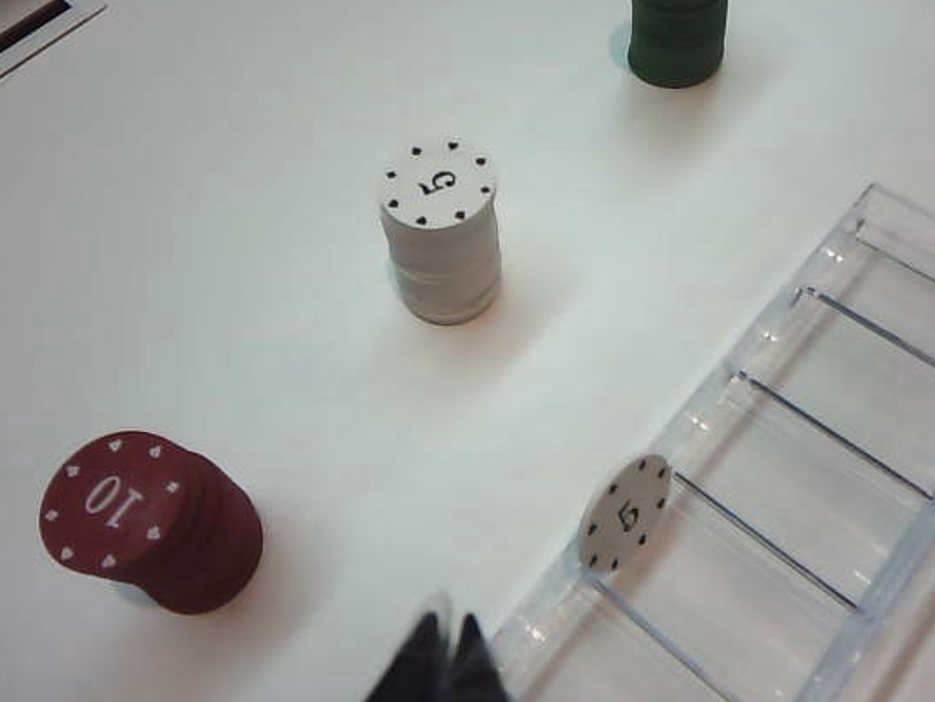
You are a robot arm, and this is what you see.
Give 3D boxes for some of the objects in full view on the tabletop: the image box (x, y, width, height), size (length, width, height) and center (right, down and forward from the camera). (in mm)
- red poker chip stack: [40, 430, 223, 185]; [39, 36, 55]; [-85, 52, 237] mm
- white poker chip stack: [380, 139, 121, 185]; [40, 36, 52]; [-6, -38, 273] mm

